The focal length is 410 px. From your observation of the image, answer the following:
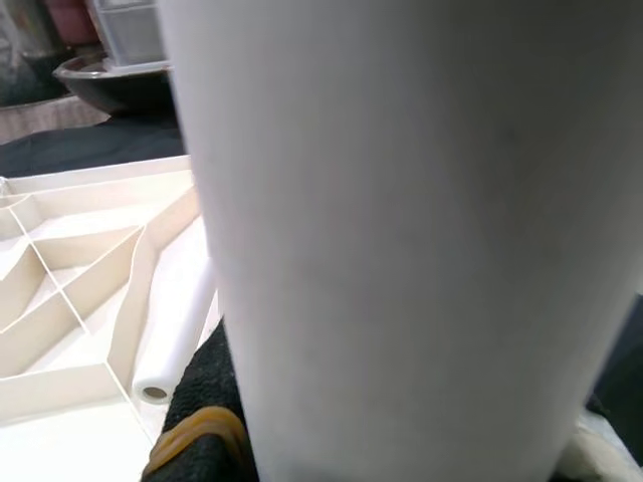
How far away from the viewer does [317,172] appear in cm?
4.8

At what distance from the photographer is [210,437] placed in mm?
62

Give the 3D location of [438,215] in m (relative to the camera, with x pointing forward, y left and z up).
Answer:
(0.047, -0.014, 0.003)

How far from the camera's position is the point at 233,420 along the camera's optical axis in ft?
0.213

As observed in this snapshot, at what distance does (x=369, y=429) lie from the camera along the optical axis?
0.205 feet

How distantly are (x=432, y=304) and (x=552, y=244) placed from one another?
0.016 m

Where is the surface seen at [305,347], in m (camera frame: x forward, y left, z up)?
(0.059, 0.002, -0.016)

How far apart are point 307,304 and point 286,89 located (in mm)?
28

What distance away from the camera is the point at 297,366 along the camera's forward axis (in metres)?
0.060

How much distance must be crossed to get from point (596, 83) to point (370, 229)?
0.028 m

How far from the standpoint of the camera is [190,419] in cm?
6.3

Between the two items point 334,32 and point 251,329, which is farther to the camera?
point 251,329

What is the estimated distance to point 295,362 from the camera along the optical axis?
0.060 metres

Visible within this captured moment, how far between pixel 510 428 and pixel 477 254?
32 millimetres

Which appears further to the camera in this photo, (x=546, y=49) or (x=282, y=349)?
(x=282, y=349)

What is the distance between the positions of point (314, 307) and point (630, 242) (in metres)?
0.041

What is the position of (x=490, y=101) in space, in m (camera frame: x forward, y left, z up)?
(0.042, -0.018, 0.014)

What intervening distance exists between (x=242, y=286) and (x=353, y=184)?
0.080ft

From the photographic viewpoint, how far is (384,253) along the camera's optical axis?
50 millimetres

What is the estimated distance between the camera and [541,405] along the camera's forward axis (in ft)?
0.199
